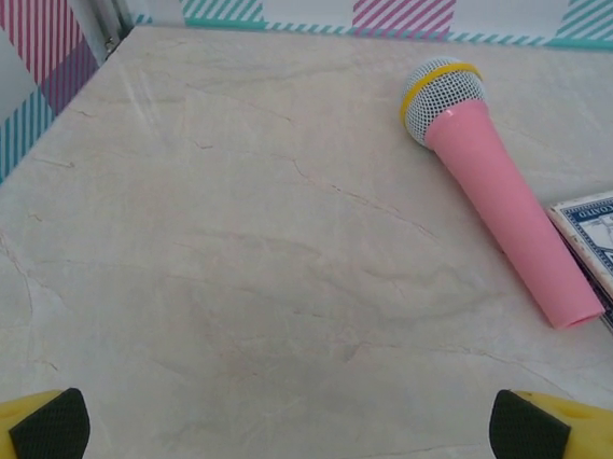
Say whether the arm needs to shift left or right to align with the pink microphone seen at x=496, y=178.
right
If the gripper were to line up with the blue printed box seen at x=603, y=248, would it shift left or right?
right
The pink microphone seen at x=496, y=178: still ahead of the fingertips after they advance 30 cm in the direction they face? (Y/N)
N.
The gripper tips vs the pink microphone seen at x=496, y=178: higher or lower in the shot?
Lower.
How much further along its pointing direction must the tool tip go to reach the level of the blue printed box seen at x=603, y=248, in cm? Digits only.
11.8
